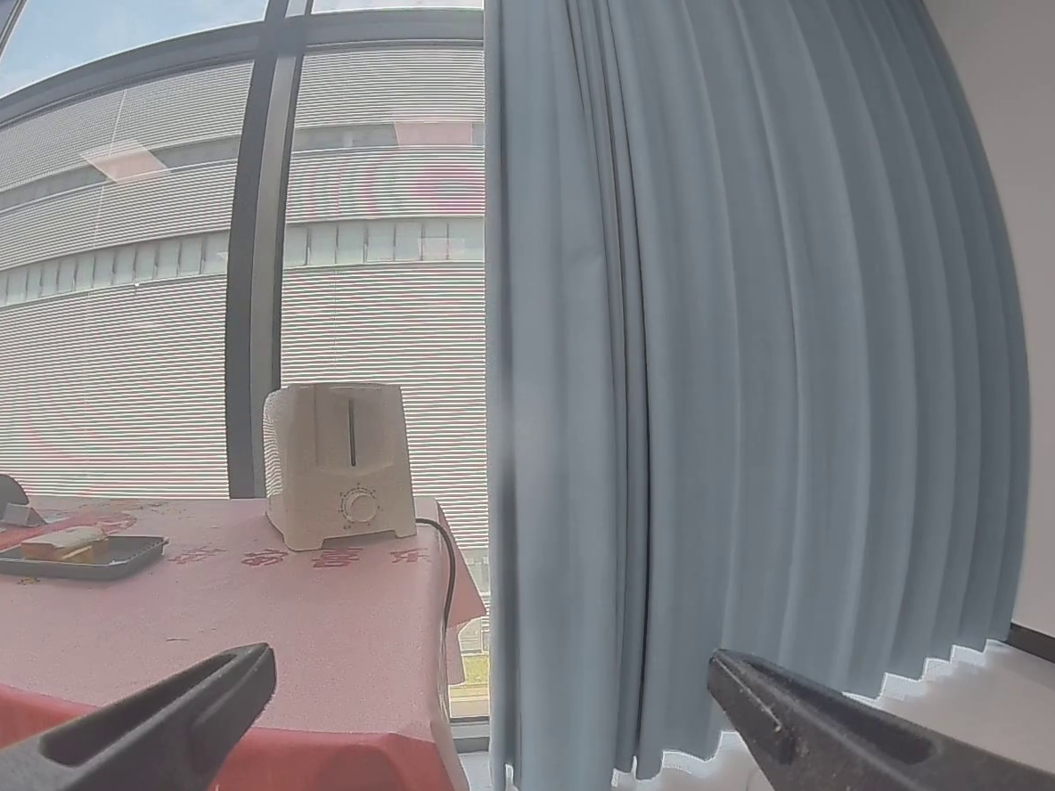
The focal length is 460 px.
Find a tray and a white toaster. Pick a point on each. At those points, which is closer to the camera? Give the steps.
Tray: pixel (112, 567), depth ≈ 30.5 cm
White toaster: pixel (338, 468), depth ≈ 44.0 cm
Depths: 30.5 < 44.0
Closer: tray
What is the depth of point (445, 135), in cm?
104.6
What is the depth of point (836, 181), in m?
0.93
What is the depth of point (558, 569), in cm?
86.0
